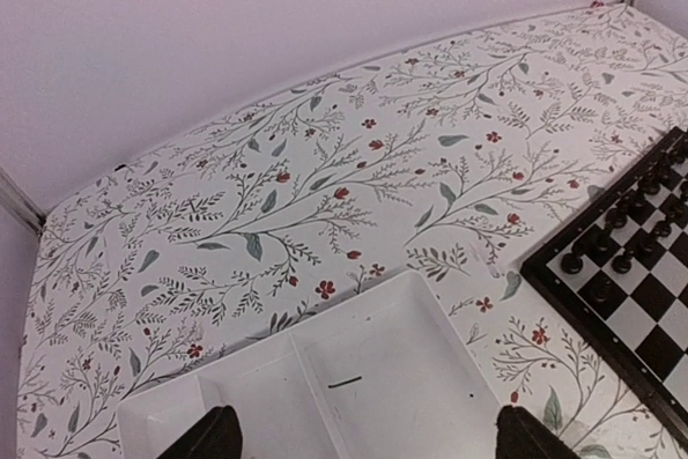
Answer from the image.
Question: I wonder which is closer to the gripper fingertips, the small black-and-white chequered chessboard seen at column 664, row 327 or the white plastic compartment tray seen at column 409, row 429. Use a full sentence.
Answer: Out of the small black-and-white chequered chessboard and the white plastic compartment tray, the TCP is closer to the white plastic compartment tray.

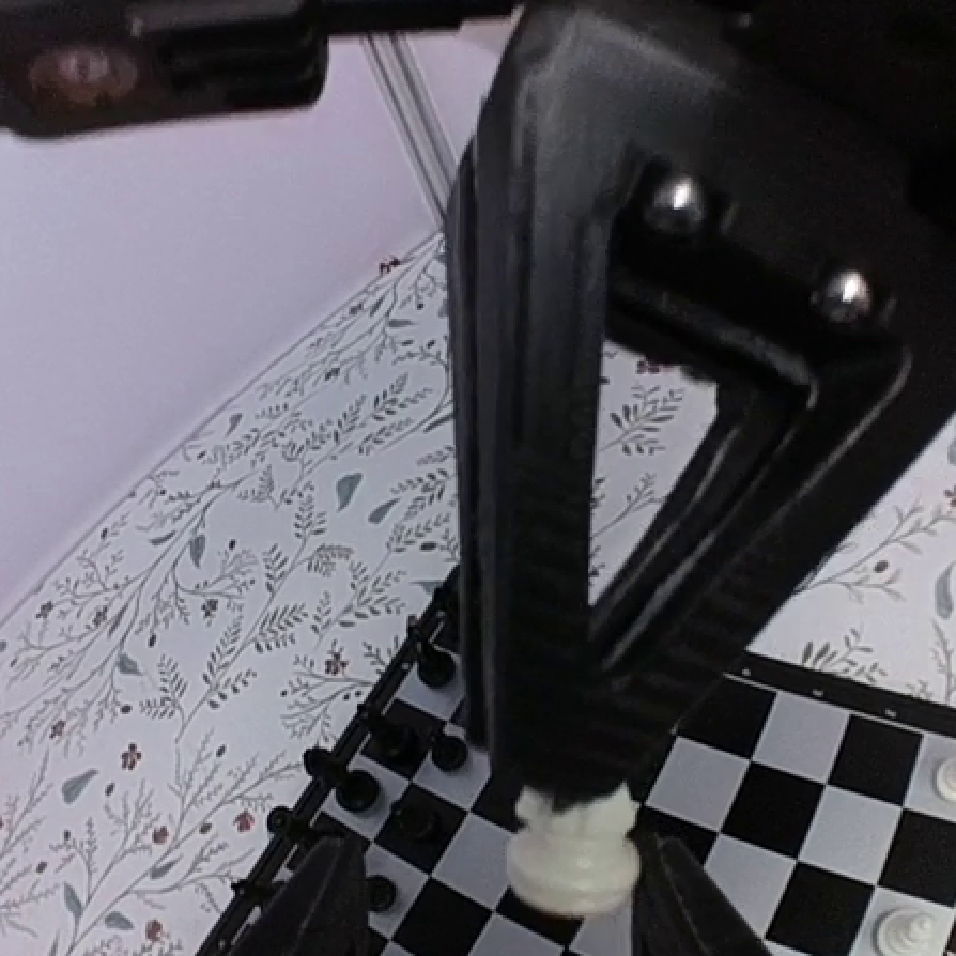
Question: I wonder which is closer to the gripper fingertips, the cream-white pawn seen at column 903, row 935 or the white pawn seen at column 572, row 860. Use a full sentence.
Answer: Out of the cream-white pawn seen at column 903, row 935 and the white pawn seen at column 572, row 860, the TCP is closer to the white pawn.

